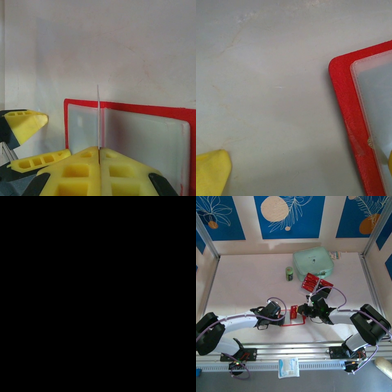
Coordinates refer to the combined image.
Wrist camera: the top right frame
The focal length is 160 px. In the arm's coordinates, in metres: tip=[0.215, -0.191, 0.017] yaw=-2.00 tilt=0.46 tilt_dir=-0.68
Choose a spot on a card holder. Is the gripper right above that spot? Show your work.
Card holder: pixel (348, 110)
Going straight down, the gripper lands at: (307, 155)
Offset right in the image ≈ 0.025 m
Offset up in the image ≈ 0.027 m
Image right, in the arm's axes = (cos(yaw), sin(yaw)) = (cos(-2.00), sin(-2.00)) = (-0.416, -0.909)
Image up, in the arm's axes = (-sin(yaw), cos(yaw)) = (0.909, -0.416)
Move = offset right × image right + offset up × image up = 0.025 × (-0.416, -0.909) + 0.027 × (0.909, -0.416) = (0.014, -0.034) m
Goal = tip + move = (0.215, -0.191) + (0.014, -0.034) = (0.229, -0.225) m
Length of the move = √(0.014² + (-0.034)²) = 0.037 m
Lined up (within 0.02 m)? 0.037 ≥ 0.02, so no
